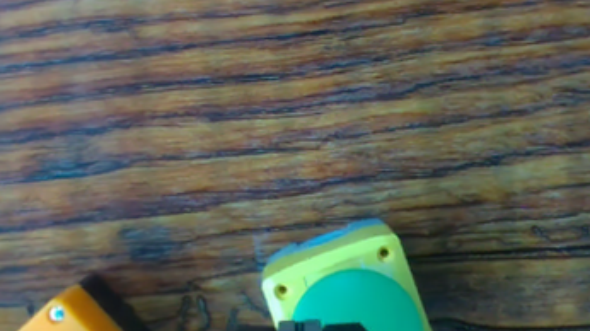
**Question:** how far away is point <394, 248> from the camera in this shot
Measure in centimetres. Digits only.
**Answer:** 37

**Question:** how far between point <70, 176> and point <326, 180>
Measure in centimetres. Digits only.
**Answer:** 14

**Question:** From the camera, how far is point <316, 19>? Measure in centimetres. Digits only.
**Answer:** 43

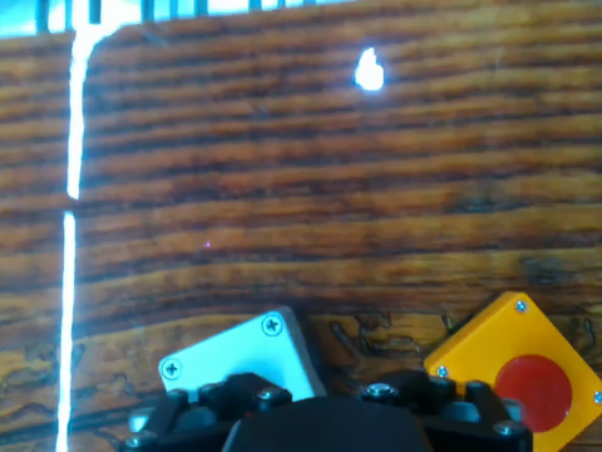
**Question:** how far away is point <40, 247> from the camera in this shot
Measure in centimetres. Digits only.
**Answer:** 42

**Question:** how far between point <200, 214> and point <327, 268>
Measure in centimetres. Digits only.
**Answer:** 10

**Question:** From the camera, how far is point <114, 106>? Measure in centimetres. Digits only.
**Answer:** 42

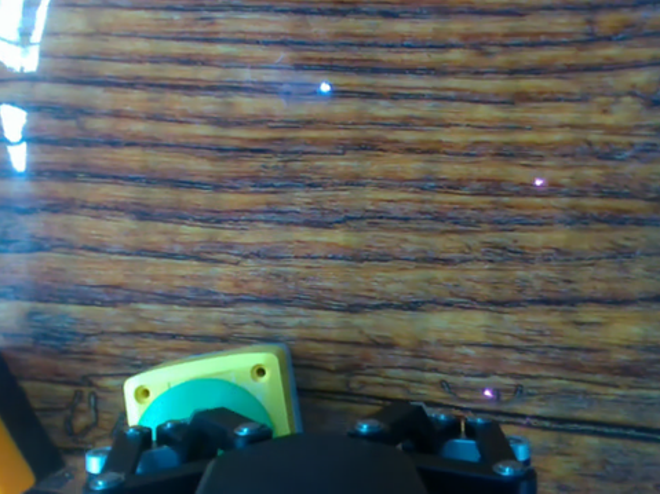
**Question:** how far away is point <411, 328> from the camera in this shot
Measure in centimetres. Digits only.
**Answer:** 34

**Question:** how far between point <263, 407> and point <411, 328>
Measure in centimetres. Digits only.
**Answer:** 11

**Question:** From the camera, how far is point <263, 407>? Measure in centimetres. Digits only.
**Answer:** 27

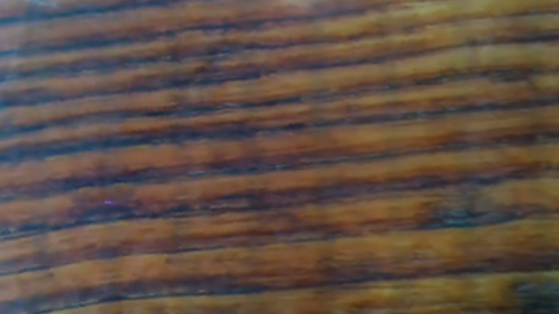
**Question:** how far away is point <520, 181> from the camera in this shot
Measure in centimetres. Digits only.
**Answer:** 39

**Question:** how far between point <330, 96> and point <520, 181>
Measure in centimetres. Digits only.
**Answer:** 12

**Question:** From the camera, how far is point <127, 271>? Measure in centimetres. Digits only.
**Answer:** 40

